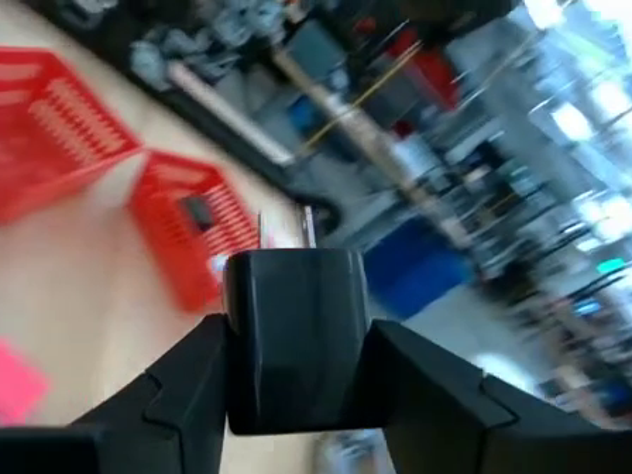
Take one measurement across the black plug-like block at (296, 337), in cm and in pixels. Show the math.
Physical size ≈ 3.6 cm
Opposite edges: (295, 250), (299, 431)
Size in pixels = √((299 − 295)² + (431 − 250)²) = 181 px
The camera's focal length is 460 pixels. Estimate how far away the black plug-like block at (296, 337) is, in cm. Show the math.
Depth = focal length × physical size ÷ size in pixels = 460 × 3.6 ÷ 181 = 9.1 cm
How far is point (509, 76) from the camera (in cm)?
427.6
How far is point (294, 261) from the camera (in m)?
0.10
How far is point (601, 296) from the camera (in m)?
4.41
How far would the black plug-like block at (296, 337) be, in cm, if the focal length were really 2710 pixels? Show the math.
Depth = focal length × physical size ÷ size in pixels = 2710 × 3.6 ÷ 181 = 53.9 cm
